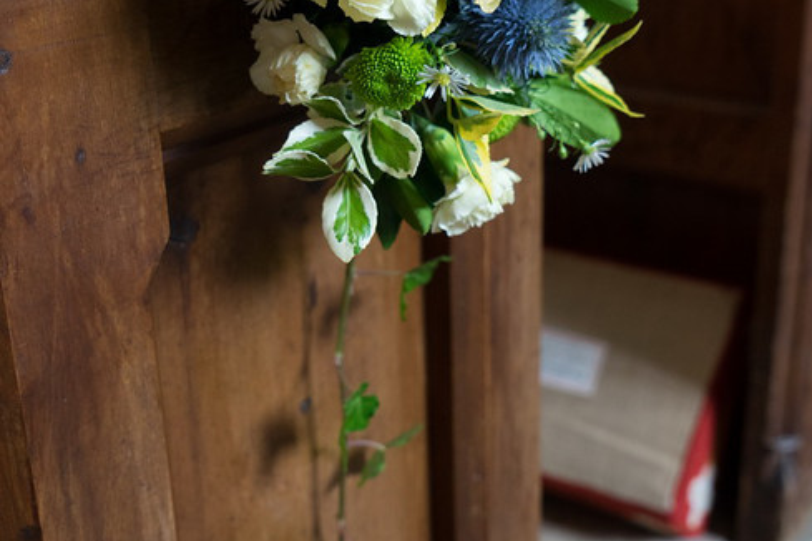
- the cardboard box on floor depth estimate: 179.7 centimetres
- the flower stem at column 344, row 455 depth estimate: 99.8 centimetres
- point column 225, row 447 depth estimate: 94.4 centimetres
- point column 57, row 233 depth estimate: 80.3 centimetres
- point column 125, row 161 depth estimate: 83.0 centimetres
